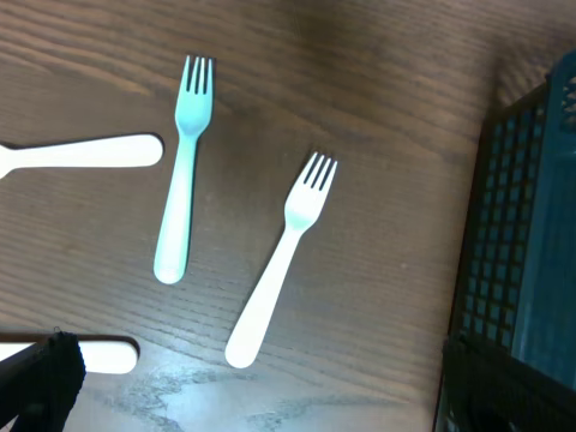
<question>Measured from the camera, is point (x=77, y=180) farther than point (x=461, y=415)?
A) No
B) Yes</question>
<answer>B</answer>
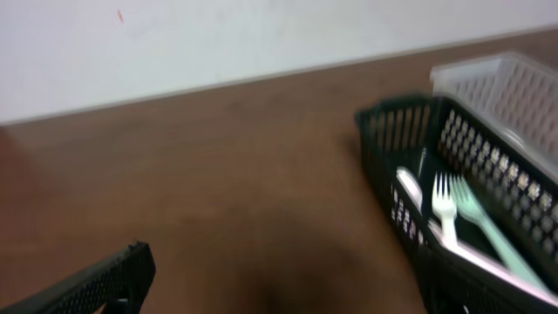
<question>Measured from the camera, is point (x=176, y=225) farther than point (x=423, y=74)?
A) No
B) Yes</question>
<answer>A</answer>
